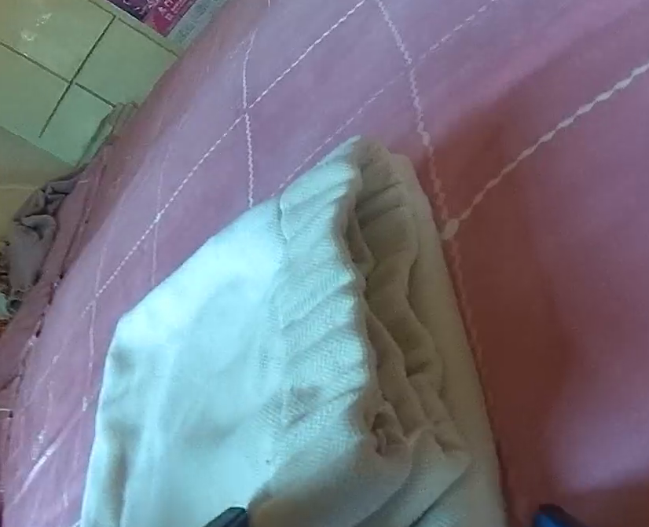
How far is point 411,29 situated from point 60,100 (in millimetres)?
1893

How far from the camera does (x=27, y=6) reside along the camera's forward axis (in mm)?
1636

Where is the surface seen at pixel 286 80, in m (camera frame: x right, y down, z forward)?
(-0.036, -0.162, 0.498)

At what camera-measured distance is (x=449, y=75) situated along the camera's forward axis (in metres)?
0.290

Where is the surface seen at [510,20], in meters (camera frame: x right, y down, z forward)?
(0.090, -0.129, 0.273)

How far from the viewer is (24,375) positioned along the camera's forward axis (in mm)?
922

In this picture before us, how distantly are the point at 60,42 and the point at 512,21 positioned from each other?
1.899 meters

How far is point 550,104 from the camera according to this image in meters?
0.214

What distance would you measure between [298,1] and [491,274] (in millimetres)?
527

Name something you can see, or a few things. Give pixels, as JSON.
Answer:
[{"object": "pants", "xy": [267, 380]}]

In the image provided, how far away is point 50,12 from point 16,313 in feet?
3.588

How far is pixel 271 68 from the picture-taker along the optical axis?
1.798ft

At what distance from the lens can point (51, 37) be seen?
1.734 m

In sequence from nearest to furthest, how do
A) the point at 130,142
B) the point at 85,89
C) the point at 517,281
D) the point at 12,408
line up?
the point at 517,281, the point at 12,408, the point at 130,142, the point at 85,89

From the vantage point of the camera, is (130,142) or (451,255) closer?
(451,255)

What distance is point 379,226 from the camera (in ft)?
0.646

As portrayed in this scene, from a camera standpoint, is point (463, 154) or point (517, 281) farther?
point (463, 154)

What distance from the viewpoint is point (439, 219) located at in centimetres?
24.0
